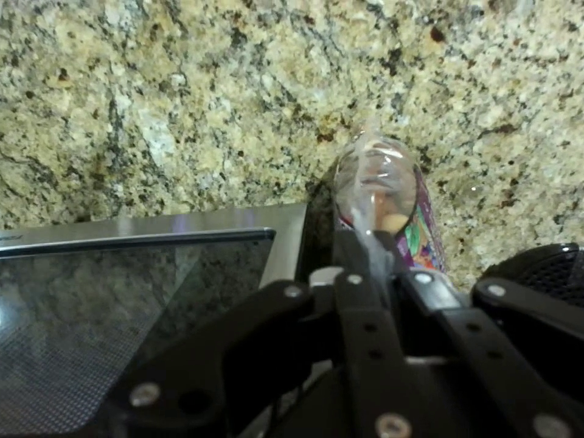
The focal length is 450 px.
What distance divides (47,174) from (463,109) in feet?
1.065

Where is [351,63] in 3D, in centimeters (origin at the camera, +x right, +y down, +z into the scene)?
(4.1, -10.9, 31.3)

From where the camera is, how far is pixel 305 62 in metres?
0.315

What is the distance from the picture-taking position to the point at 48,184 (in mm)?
360

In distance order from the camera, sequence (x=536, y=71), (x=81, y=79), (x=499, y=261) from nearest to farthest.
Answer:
(x=536, y=71), (x=81, y=79), (x=499, y=261)

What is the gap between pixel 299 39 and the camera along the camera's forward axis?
1.019 feet

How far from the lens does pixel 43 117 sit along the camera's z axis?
342 mm

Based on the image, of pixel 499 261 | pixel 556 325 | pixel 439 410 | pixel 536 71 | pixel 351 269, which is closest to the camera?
pixel 439 410

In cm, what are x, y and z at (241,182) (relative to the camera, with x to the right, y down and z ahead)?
(-4.0, -2.8, 34.8)

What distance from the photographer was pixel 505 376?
84 millimetres

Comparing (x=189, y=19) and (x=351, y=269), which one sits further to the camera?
(x=189, y=19)

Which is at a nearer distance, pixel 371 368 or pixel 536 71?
pixel 371 368

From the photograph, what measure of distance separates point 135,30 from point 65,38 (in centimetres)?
5.3

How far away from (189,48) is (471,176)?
0.739 ft

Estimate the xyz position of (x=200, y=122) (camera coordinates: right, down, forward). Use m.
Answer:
(-0.069, -0.073, 0.335)

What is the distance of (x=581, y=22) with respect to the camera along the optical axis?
11.61 inches

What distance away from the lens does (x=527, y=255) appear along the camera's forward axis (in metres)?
0.338

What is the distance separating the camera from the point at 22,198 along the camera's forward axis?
36.6cm

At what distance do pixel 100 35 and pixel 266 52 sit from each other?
12.1cm

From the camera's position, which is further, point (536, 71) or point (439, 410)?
point (536, 71)

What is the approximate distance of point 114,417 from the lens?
78mm

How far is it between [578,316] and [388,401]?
0.066 meters

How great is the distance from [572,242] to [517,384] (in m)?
0.316
